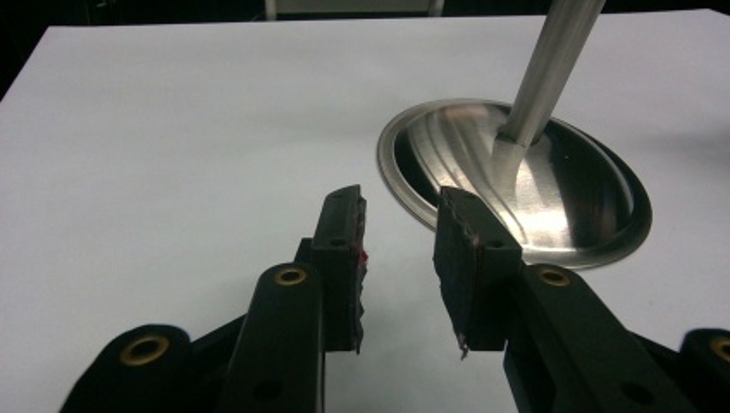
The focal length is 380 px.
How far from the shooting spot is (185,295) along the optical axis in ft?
0.445

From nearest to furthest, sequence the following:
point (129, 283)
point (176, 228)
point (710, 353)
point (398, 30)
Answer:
point (710, 353) → point (129, 283) → point (176, 228) → point (398, 30)

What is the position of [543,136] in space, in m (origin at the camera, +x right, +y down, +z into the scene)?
(0.104, -0.041, 0.218)

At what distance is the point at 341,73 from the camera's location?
282 millimetres

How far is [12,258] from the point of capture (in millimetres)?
140

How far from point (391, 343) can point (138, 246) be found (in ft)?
0.351

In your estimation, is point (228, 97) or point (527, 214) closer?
point (527, 214)

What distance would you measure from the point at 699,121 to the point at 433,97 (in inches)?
7.89

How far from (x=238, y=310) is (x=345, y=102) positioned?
162mm

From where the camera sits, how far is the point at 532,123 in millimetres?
179

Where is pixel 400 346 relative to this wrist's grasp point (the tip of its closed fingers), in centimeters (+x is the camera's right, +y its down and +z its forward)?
(0.2, 4.6, 1.7)

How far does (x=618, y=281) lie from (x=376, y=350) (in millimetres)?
109

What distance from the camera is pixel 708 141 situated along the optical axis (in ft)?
0.829

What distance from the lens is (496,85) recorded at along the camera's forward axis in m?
0.290

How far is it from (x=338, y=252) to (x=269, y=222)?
98 mm

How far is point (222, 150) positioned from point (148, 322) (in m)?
0.101

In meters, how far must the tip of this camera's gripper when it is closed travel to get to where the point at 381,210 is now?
0.065

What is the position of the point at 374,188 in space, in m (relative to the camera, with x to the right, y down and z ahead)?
(0.005, -0.009, 0.188)

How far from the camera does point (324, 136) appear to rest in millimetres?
217

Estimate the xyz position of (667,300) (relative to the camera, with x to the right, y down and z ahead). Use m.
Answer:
(0.124, 0.038, 0.152)

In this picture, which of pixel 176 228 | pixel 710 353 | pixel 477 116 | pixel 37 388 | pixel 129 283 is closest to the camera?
pixel 710 353

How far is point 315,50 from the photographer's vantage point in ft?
1.011

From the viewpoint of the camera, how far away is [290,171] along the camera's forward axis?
0.192m

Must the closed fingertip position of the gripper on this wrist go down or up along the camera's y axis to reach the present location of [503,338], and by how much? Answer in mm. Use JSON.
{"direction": "down", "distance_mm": 26}

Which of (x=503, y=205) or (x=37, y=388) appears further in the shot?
(x=503, y=205)

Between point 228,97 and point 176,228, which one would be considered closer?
point 176,228

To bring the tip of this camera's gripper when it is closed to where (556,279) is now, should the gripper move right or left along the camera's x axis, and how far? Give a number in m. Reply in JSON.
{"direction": "right", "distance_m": 0.027}
